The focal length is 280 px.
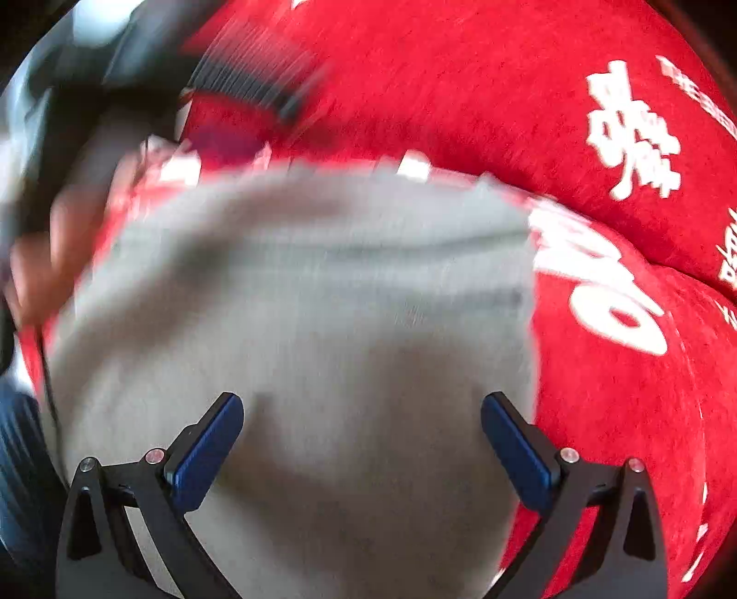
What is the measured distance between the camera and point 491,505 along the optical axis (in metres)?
0.09

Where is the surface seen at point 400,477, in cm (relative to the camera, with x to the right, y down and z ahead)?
(1.7, 7.0, 10.7)

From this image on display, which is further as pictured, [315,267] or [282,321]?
[315,267]

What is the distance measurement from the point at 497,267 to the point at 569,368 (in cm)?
8.8

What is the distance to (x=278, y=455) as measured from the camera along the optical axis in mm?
114

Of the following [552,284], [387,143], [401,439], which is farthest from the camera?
[387,143]

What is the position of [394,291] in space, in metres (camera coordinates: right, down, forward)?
(0.020, -0.014, 0.175)

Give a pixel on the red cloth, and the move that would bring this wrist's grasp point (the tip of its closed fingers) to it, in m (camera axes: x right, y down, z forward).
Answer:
[461, 92], offset (0.113, -0.291, 0.107)

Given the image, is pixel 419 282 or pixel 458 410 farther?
pixel 419 282

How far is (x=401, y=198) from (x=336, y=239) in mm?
92

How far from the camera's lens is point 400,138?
303mm

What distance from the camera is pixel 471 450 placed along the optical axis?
4.36 inches

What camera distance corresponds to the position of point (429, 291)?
0.17m

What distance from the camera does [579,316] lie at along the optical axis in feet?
0.55

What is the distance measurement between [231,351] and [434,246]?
159 millimetres

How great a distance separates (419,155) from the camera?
315mm

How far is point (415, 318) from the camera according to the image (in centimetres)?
16.1

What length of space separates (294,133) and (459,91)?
23.6cm
